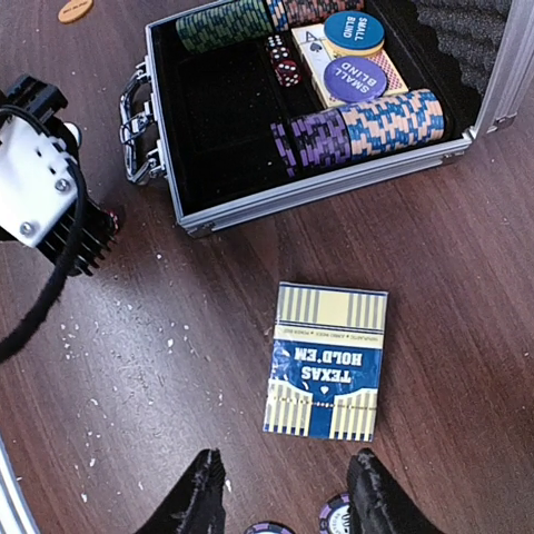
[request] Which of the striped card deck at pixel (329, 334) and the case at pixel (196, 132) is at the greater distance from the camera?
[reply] case
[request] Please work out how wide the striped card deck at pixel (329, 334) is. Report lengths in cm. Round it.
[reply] 6
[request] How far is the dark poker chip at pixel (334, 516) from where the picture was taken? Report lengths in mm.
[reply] 203
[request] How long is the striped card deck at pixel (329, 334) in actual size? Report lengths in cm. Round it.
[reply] 9
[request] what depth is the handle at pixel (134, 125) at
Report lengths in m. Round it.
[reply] 0.27
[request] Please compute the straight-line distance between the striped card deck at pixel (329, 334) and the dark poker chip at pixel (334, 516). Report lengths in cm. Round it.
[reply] 12
